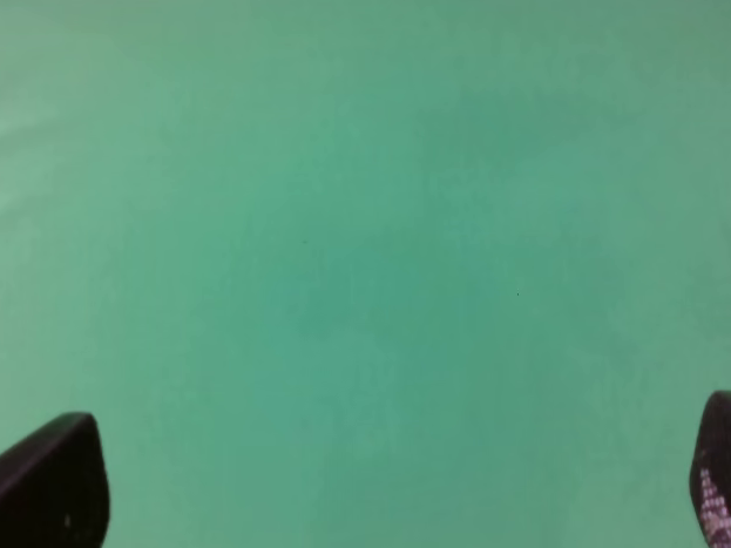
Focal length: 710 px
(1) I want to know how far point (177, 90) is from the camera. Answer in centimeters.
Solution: 44.0 cm
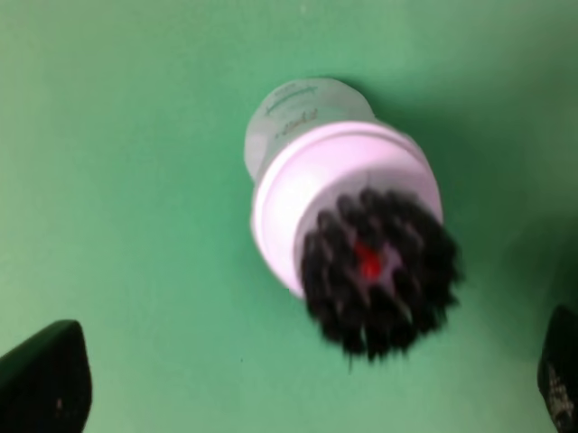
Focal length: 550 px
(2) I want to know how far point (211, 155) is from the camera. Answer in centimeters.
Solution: 24.0 cm
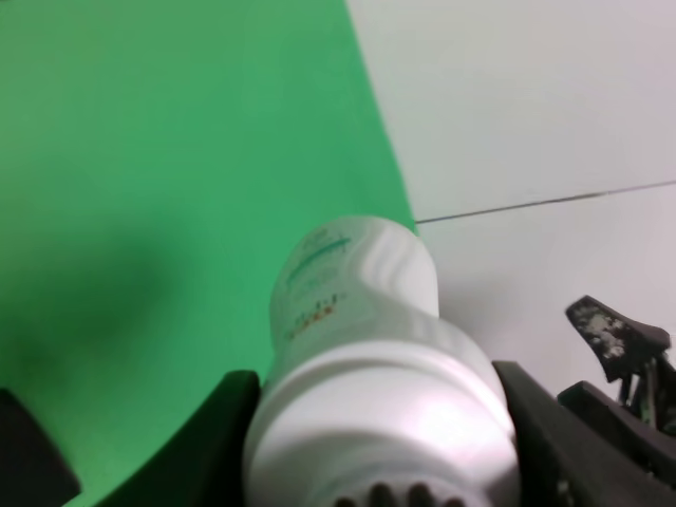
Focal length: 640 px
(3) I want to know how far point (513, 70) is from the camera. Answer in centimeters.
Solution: 67.2 cm
